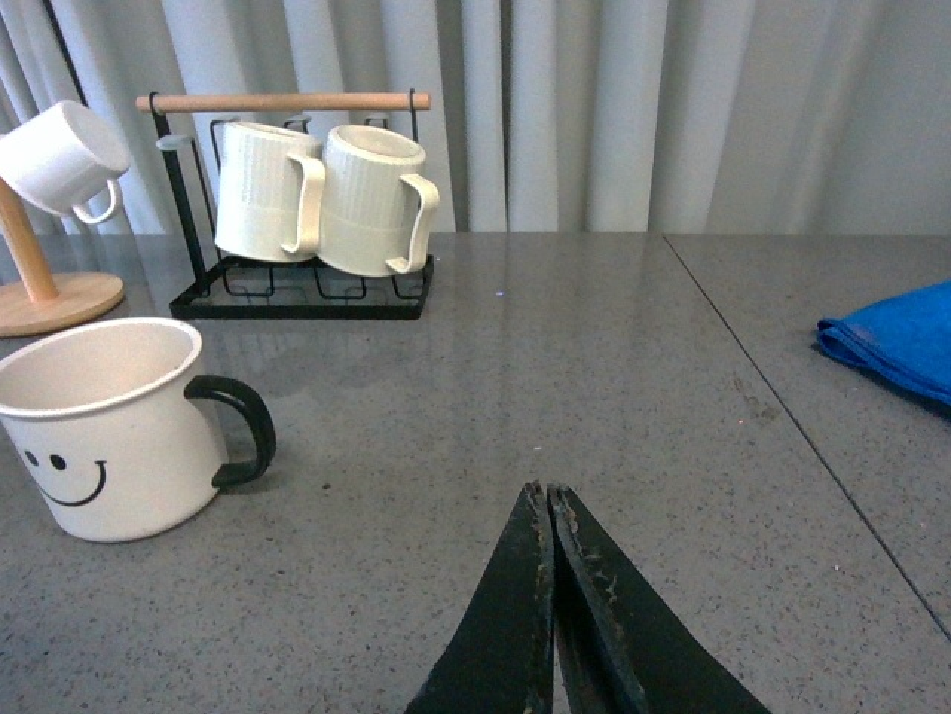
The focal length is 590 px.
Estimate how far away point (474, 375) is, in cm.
44.0
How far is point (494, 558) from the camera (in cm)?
7.8
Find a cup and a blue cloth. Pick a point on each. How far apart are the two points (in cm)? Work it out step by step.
Cup: at (112, 429), depth ~ 26.2 cm
Blue cloth: at (898, 344), depth ~ 42.0 cm
Difference in the image plane ~ 46.7 cm
Depth difference = 42.0 - 26.2 = 15.8 cm
Total distance = sqrt(difference in the image plane**2 + depth difference**2) = sqrt(46.7**2 + 15.8**2) = 49.3 cm
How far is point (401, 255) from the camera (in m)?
0.481
